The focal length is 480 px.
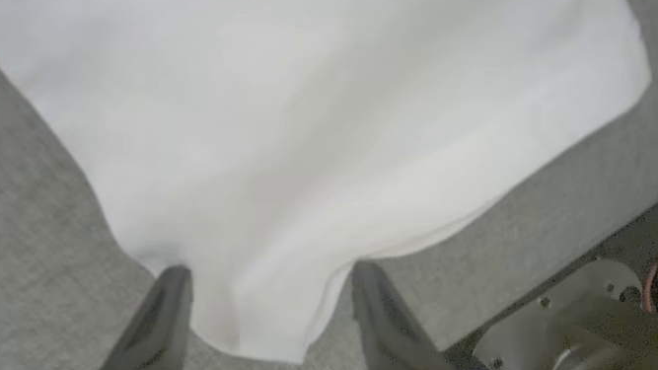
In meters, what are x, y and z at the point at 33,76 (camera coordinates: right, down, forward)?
(-0.061, -0.023, 0.096)

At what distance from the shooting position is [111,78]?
100 mm

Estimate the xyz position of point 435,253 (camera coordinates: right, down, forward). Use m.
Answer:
(0.029, 0.019, 0.137)

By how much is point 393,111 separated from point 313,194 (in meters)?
0.028

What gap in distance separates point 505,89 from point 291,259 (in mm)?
72

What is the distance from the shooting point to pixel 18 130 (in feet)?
0.316

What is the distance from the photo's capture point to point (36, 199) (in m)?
0.099

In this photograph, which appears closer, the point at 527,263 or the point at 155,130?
the point at 155,130

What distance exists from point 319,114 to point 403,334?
5.5 centimetres

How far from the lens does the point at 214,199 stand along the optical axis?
0.370 feet

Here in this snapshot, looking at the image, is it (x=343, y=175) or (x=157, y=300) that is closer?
(x=157, y=300)

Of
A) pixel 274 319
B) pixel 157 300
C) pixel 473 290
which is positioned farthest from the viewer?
pixel 473 290

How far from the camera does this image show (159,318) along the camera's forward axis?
0.279 ft

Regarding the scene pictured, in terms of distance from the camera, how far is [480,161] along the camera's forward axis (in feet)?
0.446

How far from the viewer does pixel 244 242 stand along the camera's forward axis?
0.387 ft

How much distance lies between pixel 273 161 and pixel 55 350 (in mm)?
69

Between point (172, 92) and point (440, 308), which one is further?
point (440, 308)

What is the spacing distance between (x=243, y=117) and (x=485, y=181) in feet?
0.225

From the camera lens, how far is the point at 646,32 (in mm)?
147

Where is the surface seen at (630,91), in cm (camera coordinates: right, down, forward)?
(8.5, -2.6, 14.8)

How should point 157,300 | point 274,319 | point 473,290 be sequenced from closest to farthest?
point 157,300 < point 274,319 < point 473,290

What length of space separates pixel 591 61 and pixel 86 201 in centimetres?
13.5

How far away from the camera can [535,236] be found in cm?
14.8
